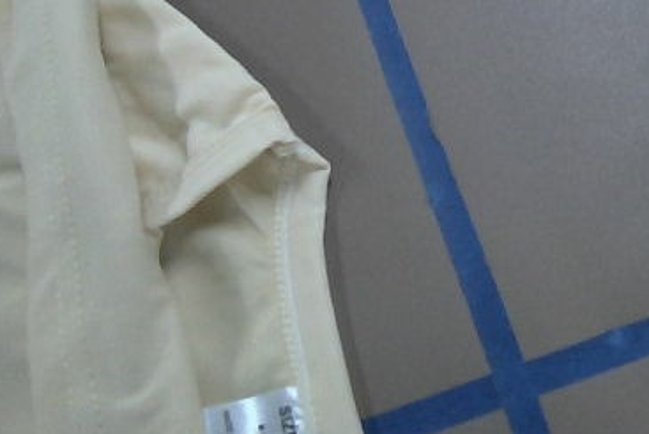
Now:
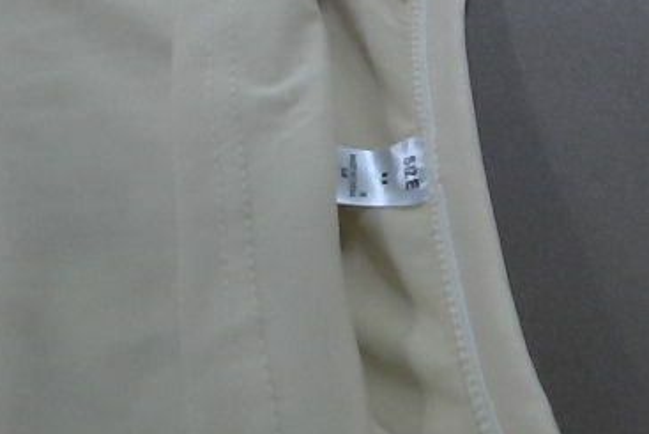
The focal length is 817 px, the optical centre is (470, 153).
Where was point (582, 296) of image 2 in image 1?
out of view
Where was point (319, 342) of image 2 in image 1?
out of view
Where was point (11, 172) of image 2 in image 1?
out of view
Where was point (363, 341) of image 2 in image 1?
out of view
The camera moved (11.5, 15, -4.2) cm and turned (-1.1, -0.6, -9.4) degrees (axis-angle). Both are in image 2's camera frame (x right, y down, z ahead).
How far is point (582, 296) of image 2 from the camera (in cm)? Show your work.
Same point in image 1: out of view, so can't triangulate
Estimated depth ≈ 20.8 cm
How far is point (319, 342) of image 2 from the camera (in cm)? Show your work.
Same point in image 1: out of view, so can't triangulate
Estimated depth ≈ 18.1 cm
